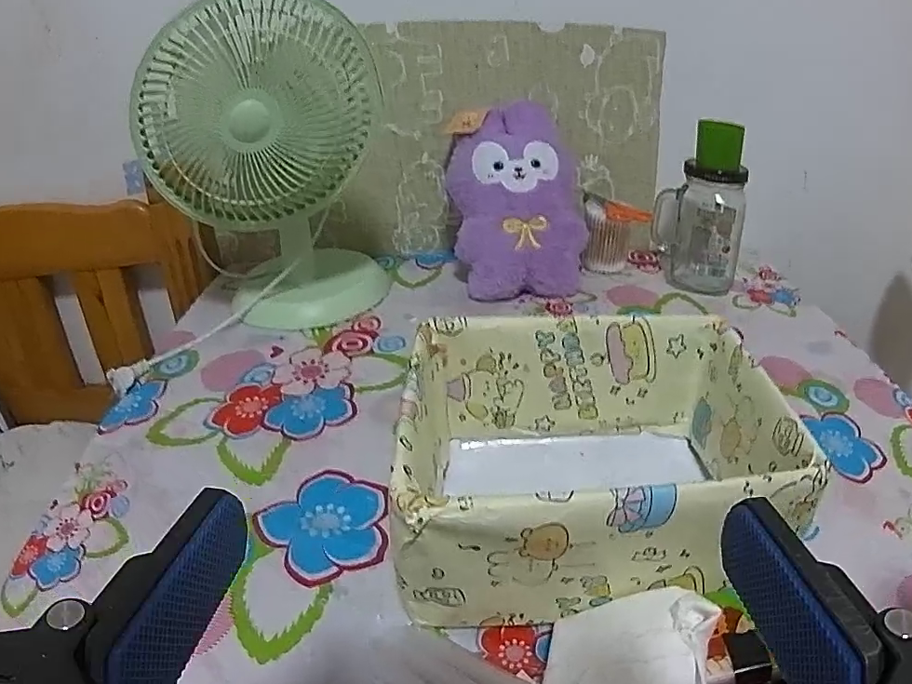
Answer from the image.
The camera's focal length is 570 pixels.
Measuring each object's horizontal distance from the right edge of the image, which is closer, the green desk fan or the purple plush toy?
the purple plush toy

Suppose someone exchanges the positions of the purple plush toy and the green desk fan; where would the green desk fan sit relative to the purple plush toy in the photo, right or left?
right

